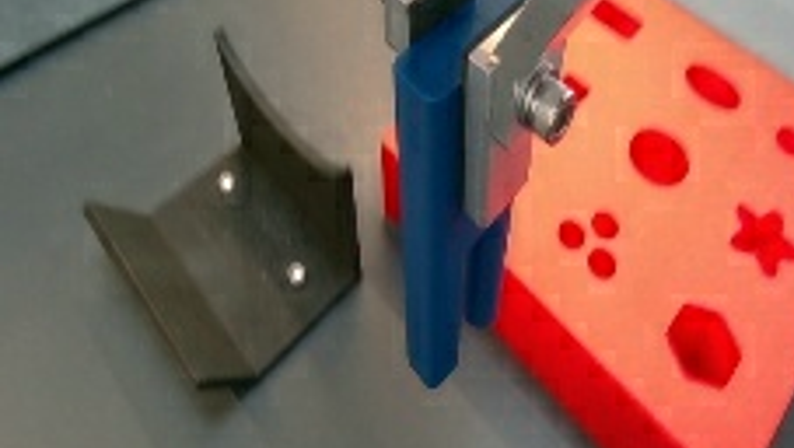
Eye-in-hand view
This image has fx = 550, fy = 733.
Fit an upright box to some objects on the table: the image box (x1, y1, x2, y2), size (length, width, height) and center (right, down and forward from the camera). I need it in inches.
black metal bracket: [84, 32, 360, 388], [4.6, 4.1, 2.4], [-3.9, 0.4, 12.6] in

